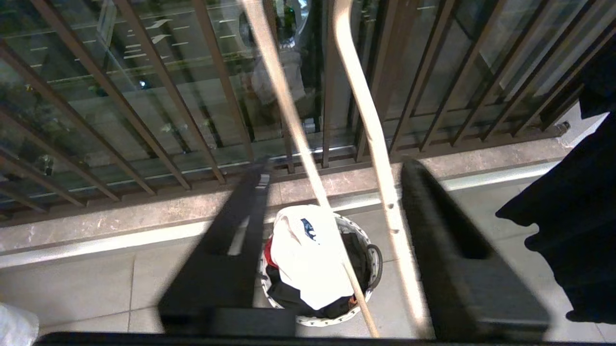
(1) Would you say pixel (110, 186) sits under 400 millimetres away from the camera? (Y/N)
Solution: N
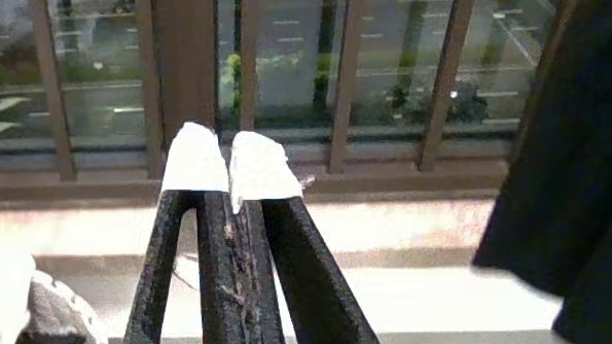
(2) Would you say pixel (122, 42) sits under 590 millimetres away from the camera? (Y/N)
Solution: N
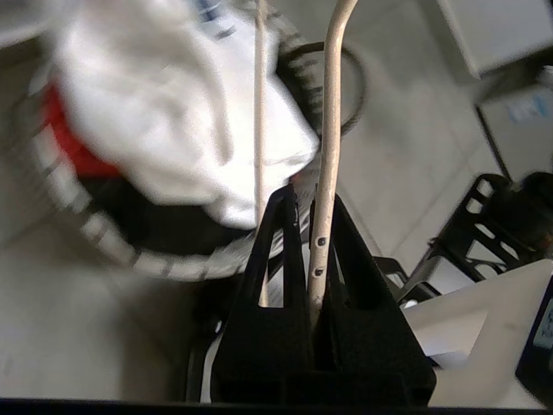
(3) Would you say pixel (455, 129) sits under 900 millimetres away from the camera? (Y/N)
Solution: N
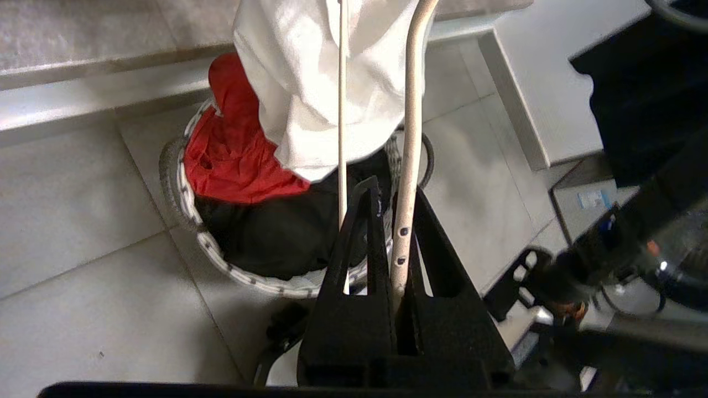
(4) Would you say pixel (198, 206) sits under 200 millimetres away from the camera? (Y/N)
Solution: N
